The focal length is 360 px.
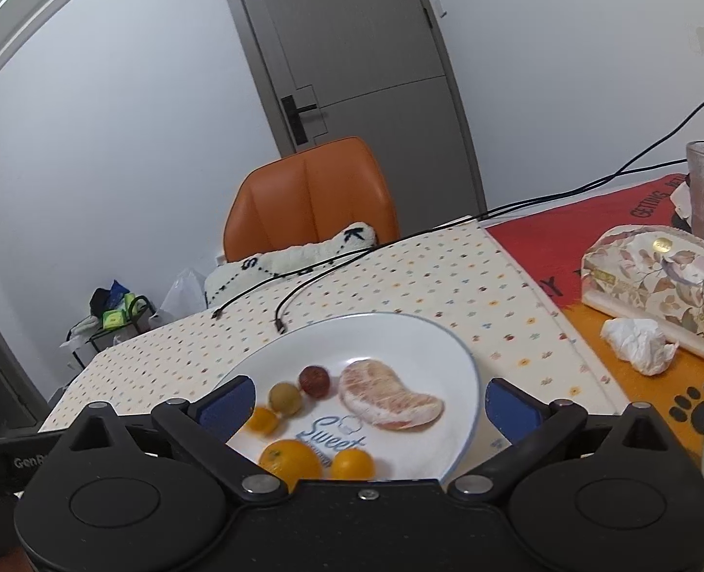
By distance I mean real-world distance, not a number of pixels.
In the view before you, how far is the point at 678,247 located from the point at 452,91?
1.578m

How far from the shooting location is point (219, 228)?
66.38 inches

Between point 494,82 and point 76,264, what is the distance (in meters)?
2.287

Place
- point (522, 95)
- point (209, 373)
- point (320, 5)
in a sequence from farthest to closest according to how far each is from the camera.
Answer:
point (320, 5) → point (522, 95) → point (209, 373)

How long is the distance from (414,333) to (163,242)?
176.8cm

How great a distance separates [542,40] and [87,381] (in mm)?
1282

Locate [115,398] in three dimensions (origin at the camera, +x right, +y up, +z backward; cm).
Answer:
(-31.3, -14.5, -38.8)

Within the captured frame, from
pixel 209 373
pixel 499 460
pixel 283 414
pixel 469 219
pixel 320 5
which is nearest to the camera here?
pixel 499 460

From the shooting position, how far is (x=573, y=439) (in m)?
0.071

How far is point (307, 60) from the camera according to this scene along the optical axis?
1381 millimetres

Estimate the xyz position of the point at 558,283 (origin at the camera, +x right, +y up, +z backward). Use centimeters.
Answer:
(19.6, 0.3, -30.7)

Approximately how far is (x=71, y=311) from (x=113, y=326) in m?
0.571

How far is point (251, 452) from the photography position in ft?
0.778

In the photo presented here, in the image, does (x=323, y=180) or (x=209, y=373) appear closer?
(x=209, y=373)

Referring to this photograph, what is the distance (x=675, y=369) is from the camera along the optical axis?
16.8cm

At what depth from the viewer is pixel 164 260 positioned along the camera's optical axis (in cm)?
172.5

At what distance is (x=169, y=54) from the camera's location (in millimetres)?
1303

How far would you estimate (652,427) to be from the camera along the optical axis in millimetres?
60

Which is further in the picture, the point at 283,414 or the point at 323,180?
the point at 323,180

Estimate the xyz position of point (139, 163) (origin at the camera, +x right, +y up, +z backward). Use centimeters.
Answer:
(-106.2, 61.0, -150.7)

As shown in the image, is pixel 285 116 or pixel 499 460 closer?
pixel 499 460

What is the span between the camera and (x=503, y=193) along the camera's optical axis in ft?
4.687

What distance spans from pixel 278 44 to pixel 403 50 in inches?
21.99
